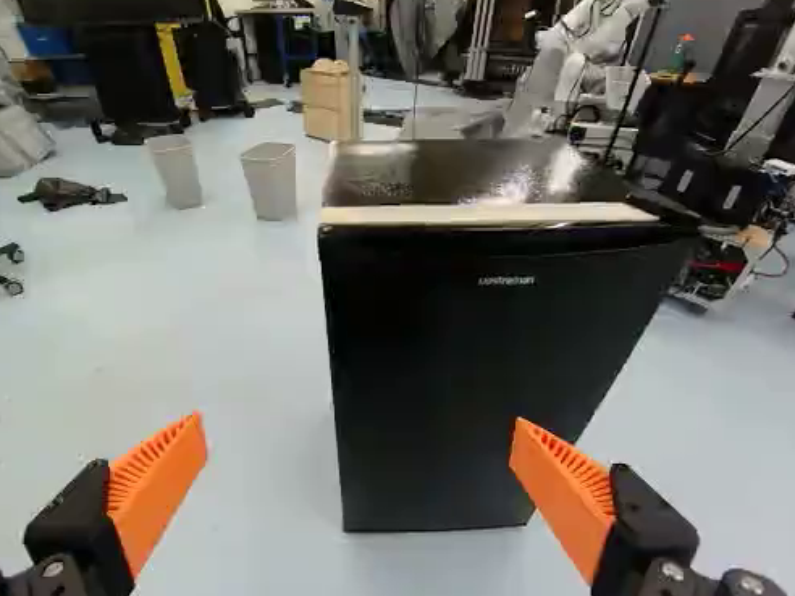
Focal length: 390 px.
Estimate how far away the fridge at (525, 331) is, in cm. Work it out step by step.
Actual size ~ 46.2 cm
Endpoints: (327, 340), (647, 327)
Size in the image = sqrt((647 - 327)**2 + (340 - 327)**2) = 320 px
Distance = focal length * actual size / size in the image = 390 * 46.2 / 320 = 56.3 cm
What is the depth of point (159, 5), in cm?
297.6
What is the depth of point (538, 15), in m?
4.191
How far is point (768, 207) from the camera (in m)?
1.398
